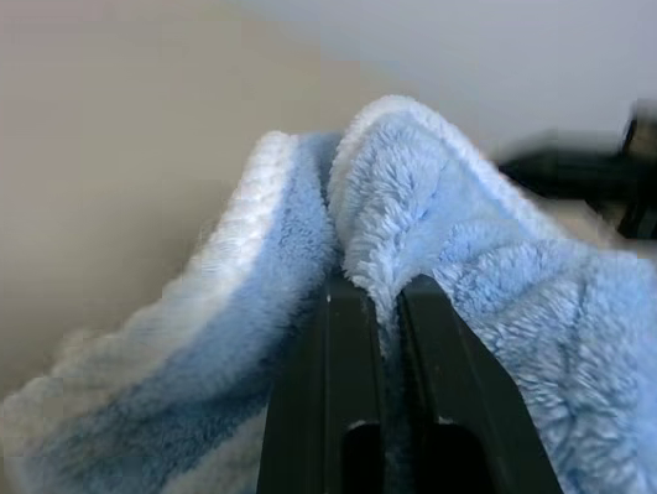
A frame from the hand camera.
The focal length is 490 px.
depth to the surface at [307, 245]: 9.8 centimeters
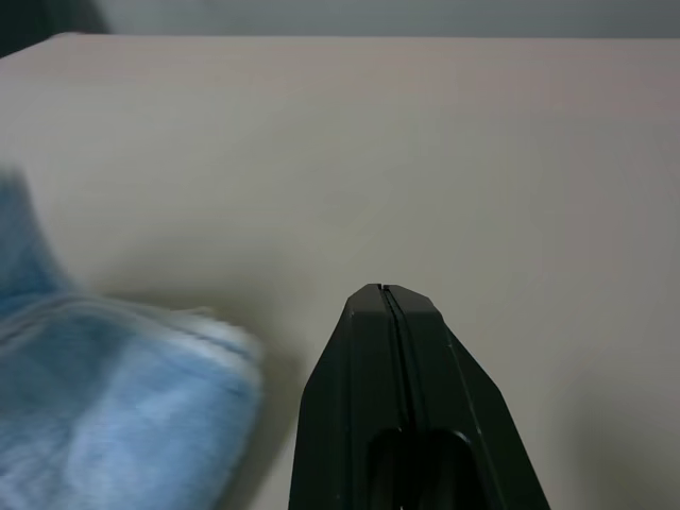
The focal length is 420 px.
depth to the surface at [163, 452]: 15.0 centimeters
